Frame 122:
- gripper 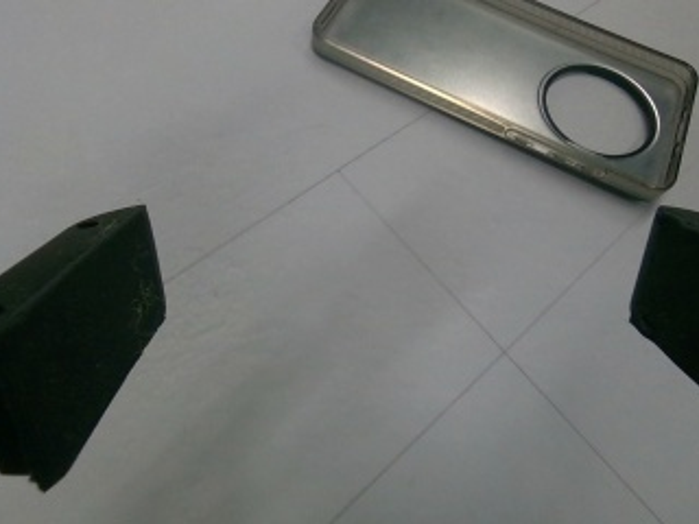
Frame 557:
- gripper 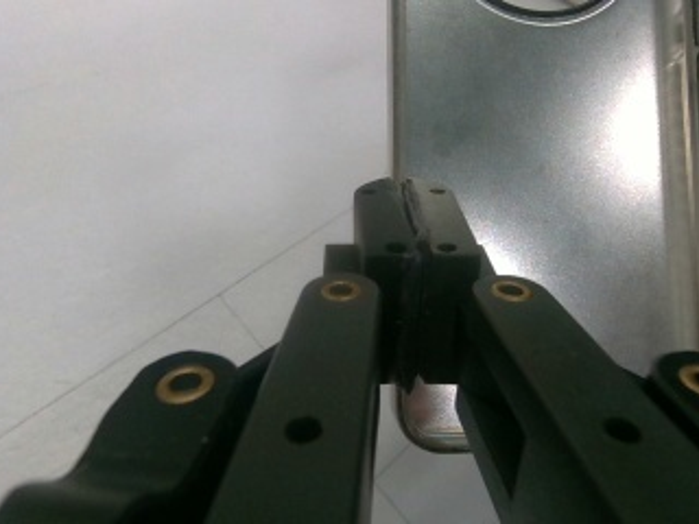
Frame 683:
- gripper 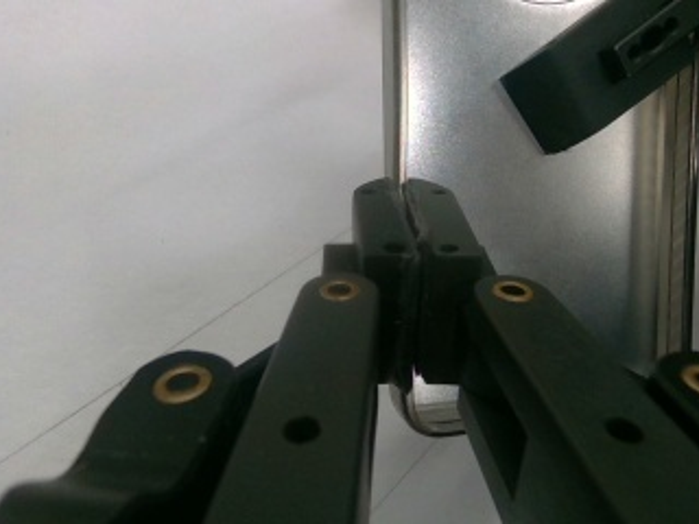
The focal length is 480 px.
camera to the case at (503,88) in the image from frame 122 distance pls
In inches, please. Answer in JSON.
{"result_in": 8}
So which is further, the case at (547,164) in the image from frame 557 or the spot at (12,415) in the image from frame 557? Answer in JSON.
{"result": "spot at (12,415) in the image from frame 557"}
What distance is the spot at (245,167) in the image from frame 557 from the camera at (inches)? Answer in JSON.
{"result_in": 9}
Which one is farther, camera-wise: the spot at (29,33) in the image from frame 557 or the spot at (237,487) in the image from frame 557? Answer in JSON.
{"result": "spot at (29,33) in the image from frame 557"}
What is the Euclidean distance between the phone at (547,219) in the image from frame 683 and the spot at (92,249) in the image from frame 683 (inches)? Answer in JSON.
{"result_in": 7}
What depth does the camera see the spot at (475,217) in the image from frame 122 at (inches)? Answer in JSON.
{"result_in": 7}
